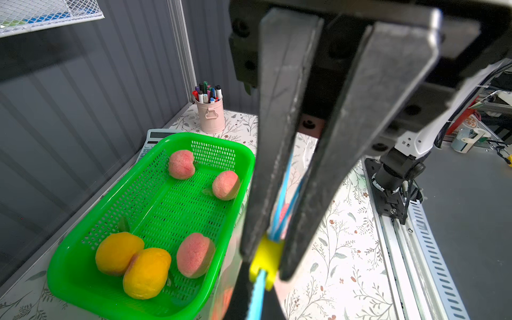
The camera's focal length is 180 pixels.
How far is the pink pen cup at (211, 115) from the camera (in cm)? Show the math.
Real span ≈ 8.5 cm
Edge pixels: (199, 117), (223, 115)
Span in the image = √((223 − 199)² + (117 − 115)²) = 24 px
Depth = focal length × real span ÷ span in the image = 180 × 8.5 ÷ 24 = 63.8 cm
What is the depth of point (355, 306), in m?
0.34
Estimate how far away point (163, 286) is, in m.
0.34
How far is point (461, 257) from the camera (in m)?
0.41
